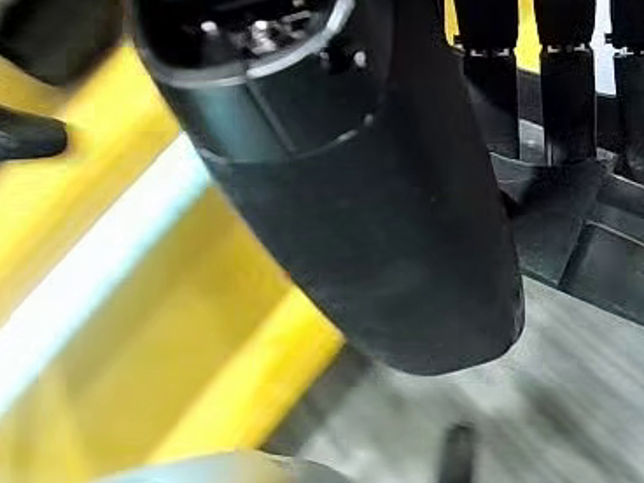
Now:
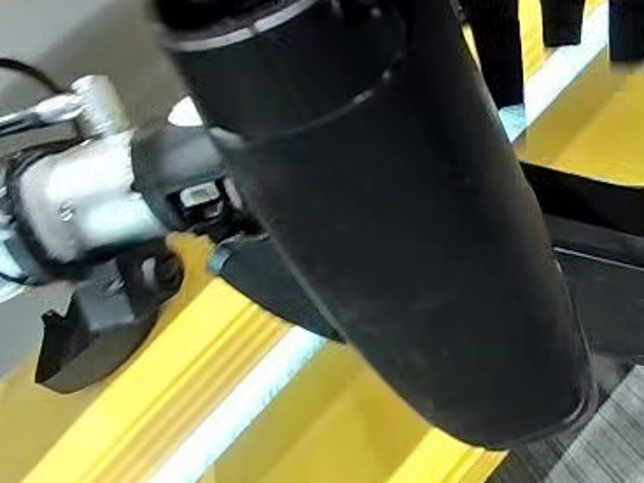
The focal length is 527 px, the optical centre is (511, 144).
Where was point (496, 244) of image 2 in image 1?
on the gripper
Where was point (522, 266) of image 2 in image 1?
on the gripper
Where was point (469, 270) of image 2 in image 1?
on the gripper
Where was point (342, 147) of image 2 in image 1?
on the gripper
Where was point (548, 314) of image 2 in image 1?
on the gripper
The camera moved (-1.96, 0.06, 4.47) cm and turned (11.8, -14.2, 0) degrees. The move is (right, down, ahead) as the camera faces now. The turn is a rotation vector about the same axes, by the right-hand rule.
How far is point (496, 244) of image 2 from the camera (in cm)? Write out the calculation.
In image 1: it moves with the camera, so can't triangulate
Estimated depth ~ 7.6 cm
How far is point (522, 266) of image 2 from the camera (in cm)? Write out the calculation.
In image 1: it moves with the camera, so can't triangulate
Estimated depth ~ 8.1 cm
